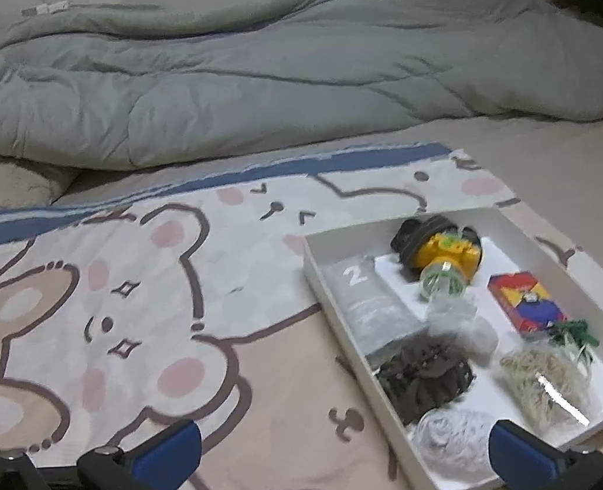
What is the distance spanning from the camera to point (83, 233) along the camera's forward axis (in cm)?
55.6

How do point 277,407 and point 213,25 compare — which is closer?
point 277,407

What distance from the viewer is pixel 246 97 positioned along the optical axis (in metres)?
0.767

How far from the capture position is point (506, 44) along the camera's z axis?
0.956m

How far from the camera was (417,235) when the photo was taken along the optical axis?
0.475 metres

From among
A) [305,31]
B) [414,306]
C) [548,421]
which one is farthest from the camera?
[305,31]

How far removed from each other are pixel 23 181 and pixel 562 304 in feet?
2.655

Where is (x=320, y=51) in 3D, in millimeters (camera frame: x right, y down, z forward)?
(29, -394, 826)

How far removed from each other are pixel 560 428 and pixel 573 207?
480 millimetres

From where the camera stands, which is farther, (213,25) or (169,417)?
(213,25)

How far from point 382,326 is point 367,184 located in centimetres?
29.6

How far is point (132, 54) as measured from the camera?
78.4 centimetres

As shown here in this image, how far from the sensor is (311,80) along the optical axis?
804 millimetres

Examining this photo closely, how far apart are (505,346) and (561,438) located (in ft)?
0.402

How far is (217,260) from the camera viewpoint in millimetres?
520

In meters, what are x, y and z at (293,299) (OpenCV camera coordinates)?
(-0.008, 0.058, 0.470)

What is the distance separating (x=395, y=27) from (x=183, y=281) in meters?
0.860

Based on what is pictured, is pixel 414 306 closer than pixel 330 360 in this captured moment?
No

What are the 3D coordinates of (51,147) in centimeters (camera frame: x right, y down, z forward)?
(-41.6, -17.8, 63.3)

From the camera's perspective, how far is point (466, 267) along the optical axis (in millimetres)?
462

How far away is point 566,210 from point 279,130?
0.519m

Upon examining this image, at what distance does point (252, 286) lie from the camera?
488 millimetres

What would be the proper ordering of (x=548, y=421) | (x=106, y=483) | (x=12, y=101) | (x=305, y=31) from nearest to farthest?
1. (x=106, y=483)
2. (x=548, y=421)
3. (x=12, y=101)
4. (x=305, y=31)
